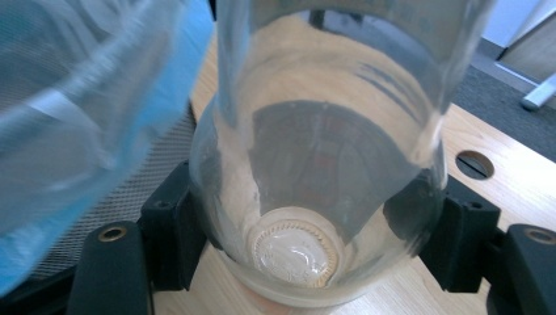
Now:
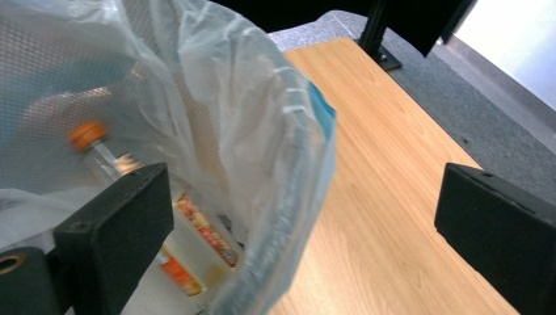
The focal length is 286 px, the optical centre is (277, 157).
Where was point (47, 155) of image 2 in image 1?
out of view
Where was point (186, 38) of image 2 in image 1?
out of view
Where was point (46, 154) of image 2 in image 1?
out of view
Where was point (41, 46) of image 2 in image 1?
out of view
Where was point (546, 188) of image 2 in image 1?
[496, 110]
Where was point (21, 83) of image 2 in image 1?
out of view
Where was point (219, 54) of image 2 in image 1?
out of view
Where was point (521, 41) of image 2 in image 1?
out of view
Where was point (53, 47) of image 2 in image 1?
out of view
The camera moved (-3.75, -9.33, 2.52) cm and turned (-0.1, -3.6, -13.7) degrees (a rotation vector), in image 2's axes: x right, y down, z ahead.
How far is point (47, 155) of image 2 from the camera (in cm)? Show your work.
Match in image 1: out of view, so can't triangulate
Depth by eye ≈ 24.3 cm
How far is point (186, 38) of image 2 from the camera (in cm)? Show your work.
Match in image 1: out of view, so can't triangulate
Depth by eye ≈ 18.7 cm
